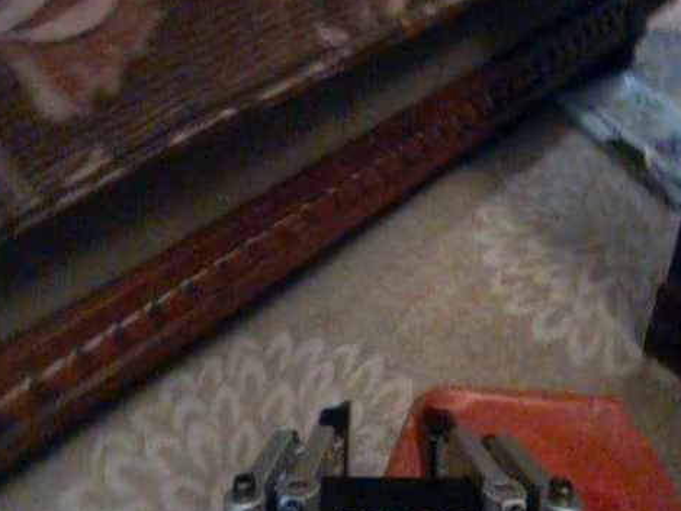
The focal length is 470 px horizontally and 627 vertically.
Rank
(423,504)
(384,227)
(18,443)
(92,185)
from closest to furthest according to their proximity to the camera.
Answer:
1. (423,504)
2. (92,185)
3. (18,443)
4. (384,227)

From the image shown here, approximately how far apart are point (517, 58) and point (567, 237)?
0.791 ft

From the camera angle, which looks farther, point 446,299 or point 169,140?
point 446,299

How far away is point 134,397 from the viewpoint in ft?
2.043

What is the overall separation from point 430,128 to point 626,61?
25.48 inches

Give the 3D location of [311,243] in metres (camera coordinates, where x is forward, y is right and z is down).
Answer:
(0.617, -0.036, -0.012)

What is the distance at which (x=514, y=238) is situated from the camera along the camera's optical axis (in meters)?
0.721

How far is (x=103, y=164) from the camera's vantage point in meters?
0.376

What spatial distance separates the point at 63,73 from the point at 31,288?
18.4 cm

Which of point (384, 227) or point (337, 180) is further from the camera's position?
point (384, 227)

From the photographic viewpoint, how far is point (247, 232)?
0.567m

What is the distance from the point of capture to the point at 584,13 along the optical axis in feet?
2.831

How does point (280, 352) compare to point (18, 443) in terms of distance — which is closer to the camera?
point (18, 443)

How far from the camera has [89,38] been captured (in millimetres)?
351

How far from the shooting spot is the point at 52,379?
477 mm

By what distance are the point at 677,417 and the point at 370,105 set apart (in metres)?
0.449

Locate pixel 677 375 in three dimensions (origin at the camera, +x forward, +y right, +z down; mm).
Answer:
(513, 383, 102)

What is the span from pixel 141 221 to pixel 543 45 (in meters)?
0.687

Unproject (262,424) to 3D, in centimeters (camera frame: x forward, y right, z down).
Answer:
(56.5, -9.2, 15.1)

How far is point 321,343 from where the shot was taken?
2.096 ft

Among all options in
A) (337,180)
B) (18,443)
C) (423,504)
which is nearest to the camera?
(423,504)

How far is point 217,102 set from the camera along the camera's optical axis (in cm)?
41.4

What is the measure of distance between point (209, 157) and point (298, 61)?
13.5 centimetres
